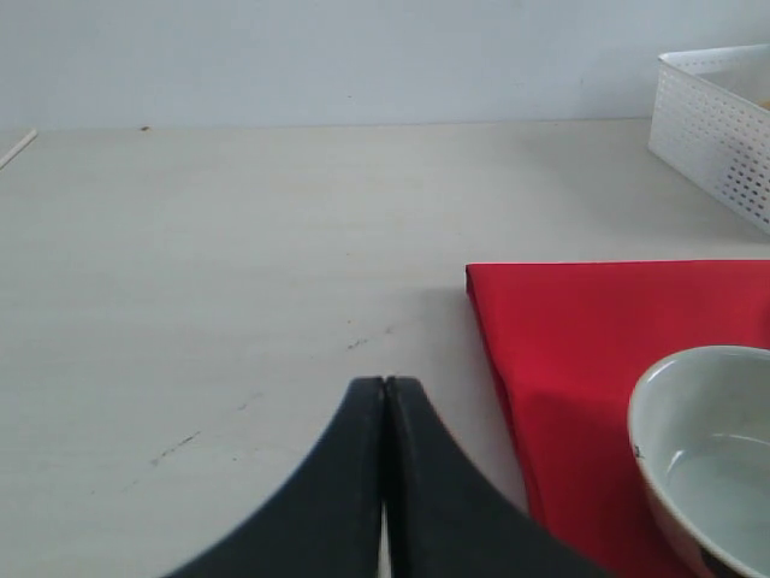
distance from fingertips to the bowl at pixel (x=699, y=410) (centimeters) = 22.6
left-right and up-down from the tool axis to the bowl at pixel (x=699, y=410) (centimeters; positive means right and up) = [14.9, -9.4]
